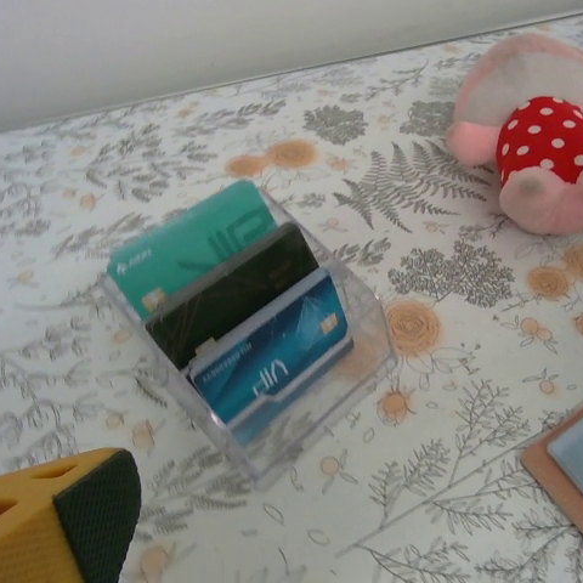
### Suppose someone pokes the pink plush so it slides right in the picture; does it go toward the centre or away from the centre of the frame?
Away from the centre.

### To get the pink plush out of the picture by the shortest sideways route, do I slide it right or left?
Right.

